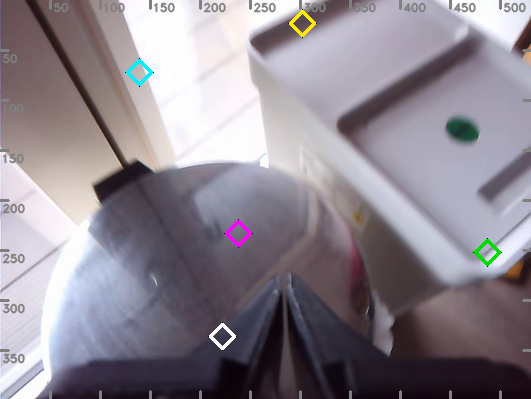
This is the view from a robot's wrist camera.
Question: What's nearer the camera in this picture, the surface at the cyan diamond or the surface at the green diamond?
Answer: the surface at the green diamond

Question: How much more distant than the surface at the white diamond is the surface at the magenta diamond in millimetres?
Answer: 273 millimeters

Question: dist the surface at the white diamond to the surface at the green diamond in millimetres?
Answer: 322 millimeters

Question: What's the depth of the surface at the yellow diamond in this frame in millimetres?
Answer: 472 millimeters

